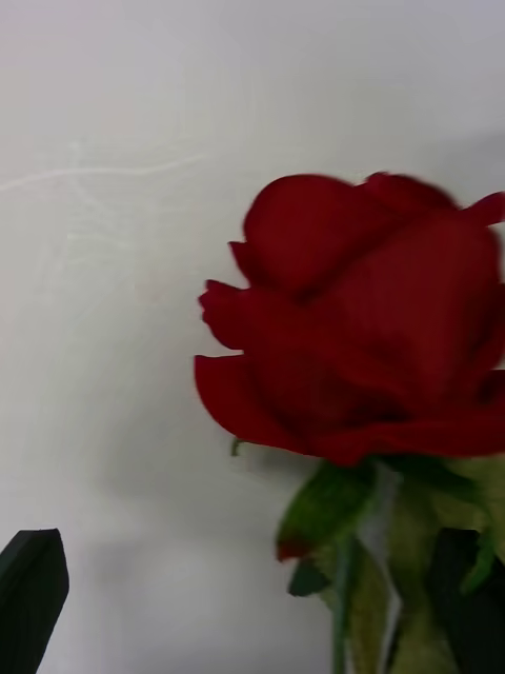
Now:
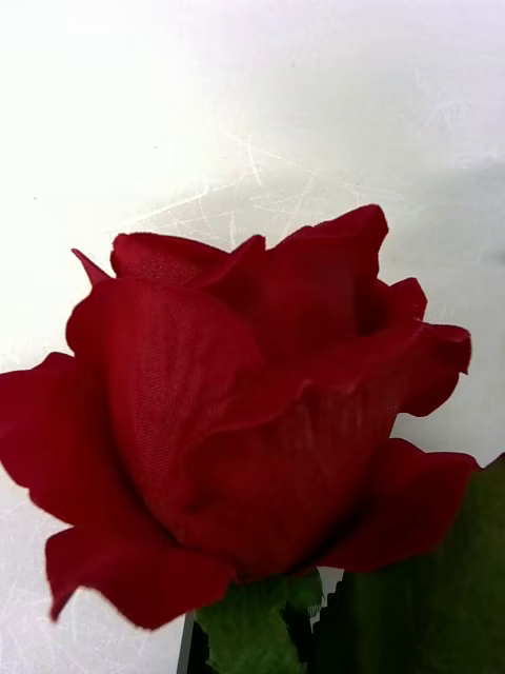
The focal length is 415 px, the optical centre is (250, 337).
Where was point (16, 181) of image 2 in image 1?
[65, 123]
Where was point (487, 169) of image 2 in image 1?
[481, 138]
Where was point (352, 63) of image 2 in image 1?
[370, 39]
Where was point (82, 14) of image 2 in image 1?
out of view
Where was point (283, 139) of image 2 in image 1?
[308, 102]
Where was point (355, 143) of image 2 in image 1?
[370, 110]
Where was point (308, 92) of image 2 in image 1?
[331, 62]
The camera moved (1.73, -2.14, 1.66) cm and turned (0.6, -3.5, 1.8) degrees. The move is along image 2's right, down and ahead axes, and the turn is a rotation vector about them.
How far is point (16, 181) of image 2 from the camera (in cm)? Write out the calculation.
Same point in image 1: (65, 123)
Lens distortion: small
Corrected for the turn = (65, 123) rotated by (-0.6, 3.5, -1.8) degrees = (89, 139)
Shift in x = 89 − 16 = 73 px
Pixels from centre = 89 − 250 = -161 px
Depth = (focal length × move right − pixels from centre × move ahead) / shift = (415 × 1.73 − (-161) × 1.66) / 73 = (717.95 − (-267.26)) / 73 = 985.21 / 73 = 13.5 cm
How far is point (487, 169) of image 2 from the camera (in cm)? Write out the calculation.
Same point in image 1: (481, 138)
Lens distortion: small
Corrected for the turn = (481, 138) rotated by (-0.6, 3.5, -1.8) degrees = (507, 128)
Shift in y = 128 − 169 = -41 px
Pixels from centre = 128 − 337 = -209 px
Depth = (focal length × move down − pixels from centre × move ahead) / shift = (415 × (-2.14) − (-209) × 1.66) / (-41) = (-888.1 − (-346.94)) / (-41) = -541.16 / (-41) = 13.2 cm
